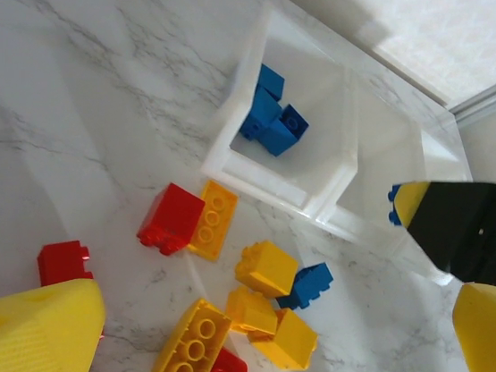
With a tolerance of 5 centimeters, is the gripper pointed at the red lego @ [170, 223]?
No
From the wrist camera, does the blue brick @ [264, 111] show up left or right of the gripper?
I'd say left.
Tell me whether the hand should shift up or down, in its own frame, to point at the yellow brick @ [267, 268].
You'd move down.
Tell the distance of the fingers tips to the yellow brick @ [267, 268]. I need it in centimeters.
Around 19.6 centimeters, I'd say.
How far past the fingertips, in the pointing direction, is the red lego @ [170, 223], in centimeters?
Close to 13.6 centimeters.
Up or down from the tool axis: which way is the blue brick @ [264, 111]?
It's down.
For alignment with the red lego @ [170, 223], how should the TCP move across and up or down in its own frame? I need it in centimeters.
Go 7.8 centimeters left and 7.0 centimeters down.
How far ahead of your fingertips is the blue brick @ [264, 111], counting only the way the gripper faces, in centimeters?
I'd say 27.5 centimeters.
